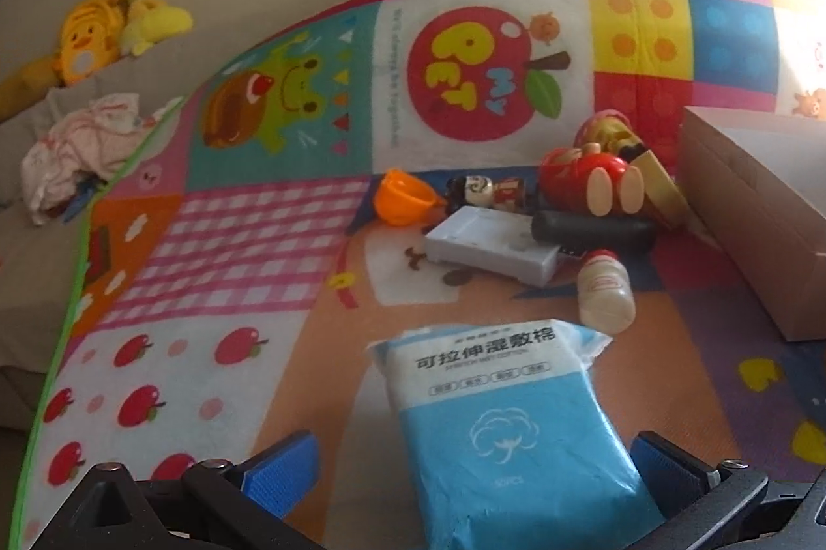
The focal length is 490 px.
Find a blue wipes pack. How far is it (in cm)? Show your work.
Pixel: (504, 427)
Opposite edges: (411, 471), (608, 417)
Size in the image = sqrt((608 - 411)^2 + (471 - 417)^2) = 204 px
True size ≈ 5.3 cm
Distance = focal length * true size / size in the image = 490 * 5.3 / 204 = 12.7 cm
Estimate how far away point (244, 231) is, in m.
0.367
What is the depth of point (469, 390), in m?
0.132
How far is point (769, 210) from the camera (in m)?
0.219
